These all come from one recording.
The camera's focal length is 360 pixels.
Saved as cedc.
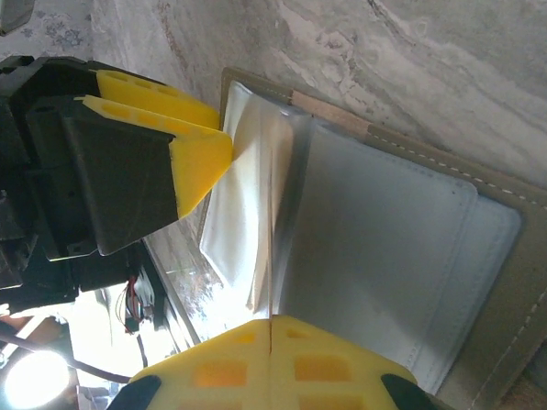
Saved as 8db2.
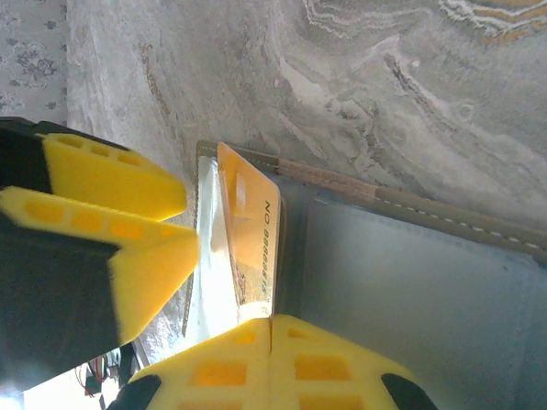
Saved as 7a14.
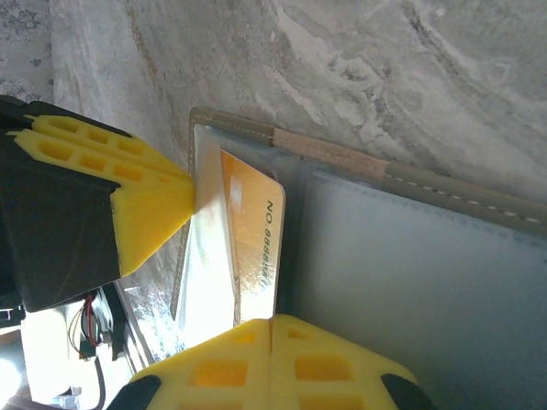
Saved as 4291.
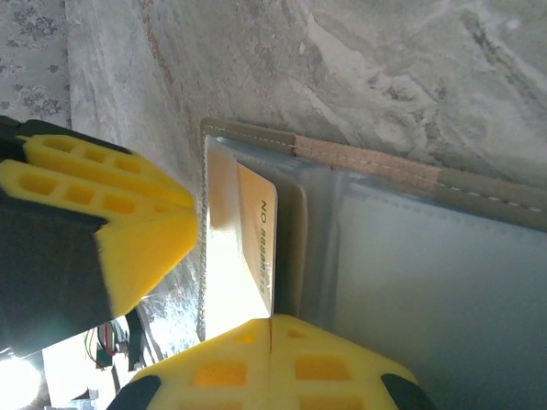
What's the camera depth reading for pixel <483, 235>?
2.5 inches or so.

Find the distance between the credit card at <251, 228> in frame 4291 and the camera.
Estimated at 4.0 inches.

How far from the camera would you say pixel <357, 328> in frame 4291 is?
Somewhere near 3.4 inches.

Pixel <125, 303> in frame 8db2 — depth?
It's 4.2 inches away.

